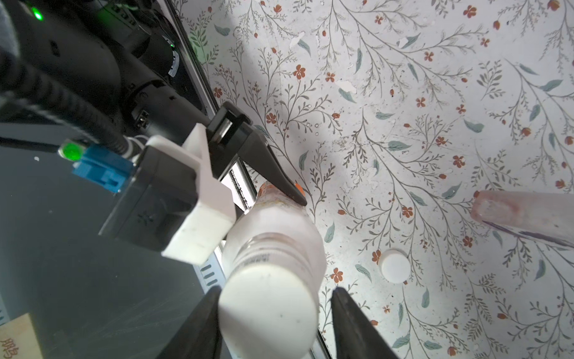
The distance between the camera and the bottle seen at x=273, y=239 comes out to 9.7 centimeters.
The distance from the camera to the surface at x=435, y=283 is 30.8 centimeters.
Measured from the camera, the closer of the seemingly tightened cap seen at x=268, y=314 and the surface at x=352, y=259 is the seemingly tightened cap seen at x=268, y=314.
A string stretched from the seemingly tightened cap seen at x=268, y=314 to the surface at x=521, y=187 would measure 40.0 centimeters.
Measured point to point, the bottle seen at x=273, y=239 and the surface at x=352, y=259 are 25.4 centimeters apart.
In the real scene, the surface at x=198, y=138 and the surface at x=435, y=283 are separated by 35.6 centimeters, point to point.
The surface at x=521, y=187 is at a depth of 30.5 centimeters.
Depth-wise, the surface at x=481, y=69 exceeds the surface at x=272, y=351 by 22.9 centimeters.
